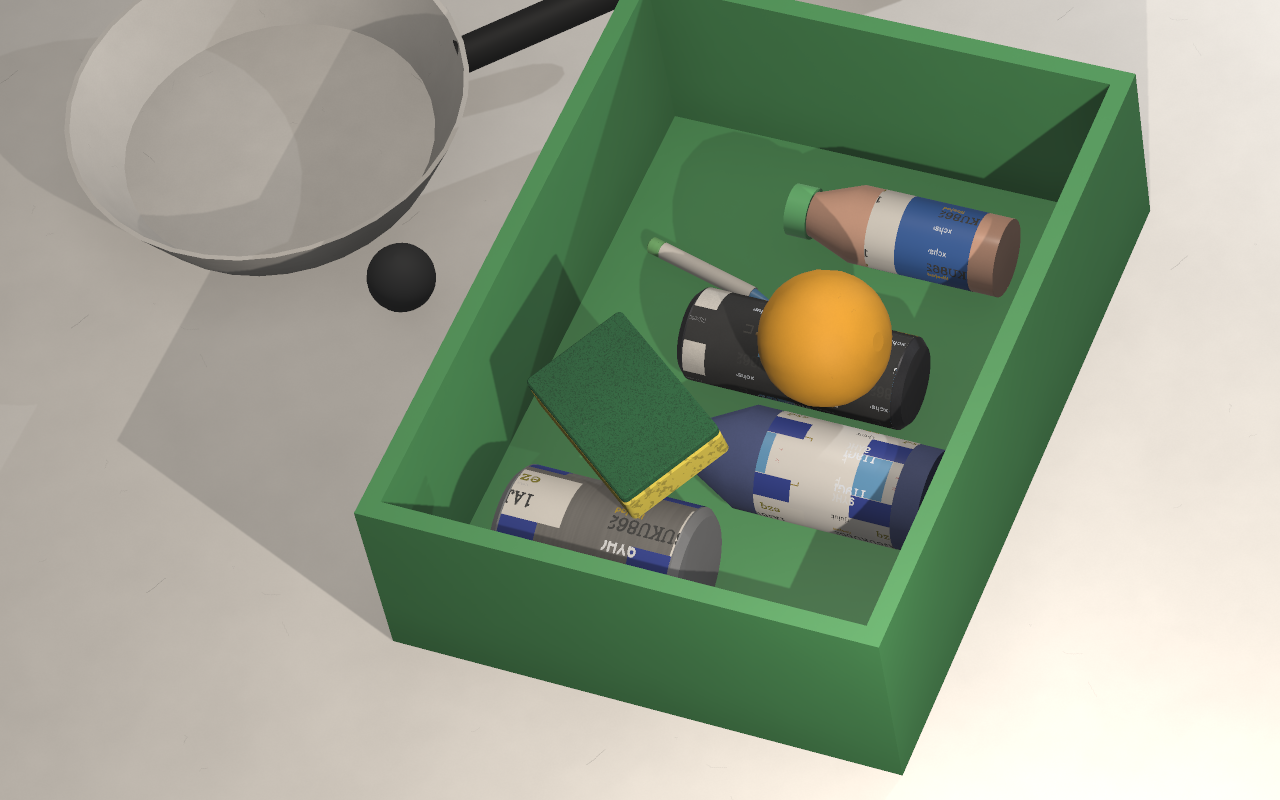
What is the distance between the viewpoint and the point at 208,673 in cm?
307.3

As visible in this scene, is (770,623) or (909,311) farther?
(909,311)

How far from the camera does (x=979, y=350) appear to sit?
3.13m

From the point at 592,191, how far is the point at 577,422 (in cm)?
20.4

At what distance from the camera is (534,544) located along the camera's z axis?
2945 mm

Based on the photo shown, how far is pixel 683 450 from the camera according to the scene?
298.2cm

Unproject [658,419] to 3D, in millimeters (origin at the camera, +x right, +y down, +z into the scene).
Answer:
(10, 10, 2996)

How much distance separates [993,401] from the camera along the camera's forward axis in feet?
9.74

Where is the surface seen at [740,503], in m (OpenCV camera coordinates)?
(0.055, 0.056, 3.054)

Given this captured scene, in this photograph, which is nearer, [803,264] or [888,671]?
[888,671]

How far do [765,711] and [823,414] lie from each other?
0.22 meters

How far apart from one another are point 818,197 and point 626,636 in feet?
1.08

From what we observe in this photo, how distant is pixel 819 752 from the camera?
2.98m

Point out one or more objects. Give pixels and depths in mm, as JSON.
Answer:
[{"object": "pen", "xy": [701, 269], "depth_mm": 3181}, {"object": "sponge", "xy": [627, 415], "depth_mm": 3003}]

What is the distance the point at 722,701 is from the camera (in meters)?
2.98

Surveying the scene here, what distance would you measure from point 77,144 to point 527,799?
0.53 metres

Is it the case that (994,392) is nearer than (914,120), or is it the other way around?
(994,392)

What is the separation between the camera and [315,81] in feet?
10.89
